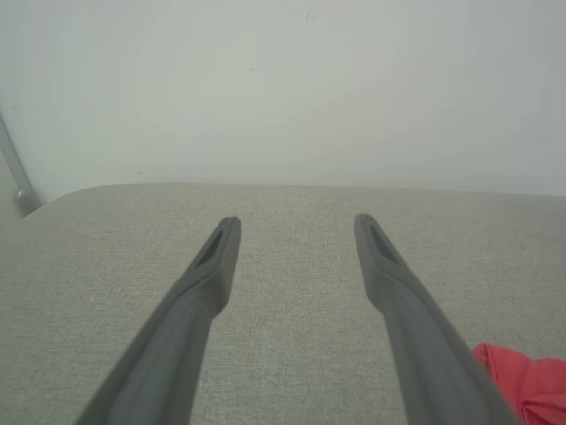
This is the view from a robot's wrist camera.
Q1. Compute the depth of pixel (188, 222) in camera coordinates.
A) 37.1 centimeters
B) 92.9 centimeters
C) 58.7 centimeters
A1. A) 37.1 centimeters

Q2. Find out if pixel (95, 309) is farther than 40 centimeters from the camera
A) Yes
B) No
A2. B) No

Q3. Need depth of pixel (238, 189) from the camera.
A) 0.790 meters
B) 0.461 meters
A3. B) 0.461 meters

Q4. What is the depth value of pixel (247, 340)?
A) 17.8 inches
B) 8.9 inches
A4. B) 8.9 inches

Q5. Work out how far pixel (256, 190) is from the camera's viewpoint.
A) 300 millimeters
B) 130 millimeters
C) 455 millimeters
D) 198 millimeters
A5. C) 455 millimeters

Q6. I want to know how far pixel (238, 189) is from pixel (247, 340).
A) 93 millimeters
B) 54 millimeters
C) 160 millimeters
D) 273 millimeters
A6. D) 273 millimeters

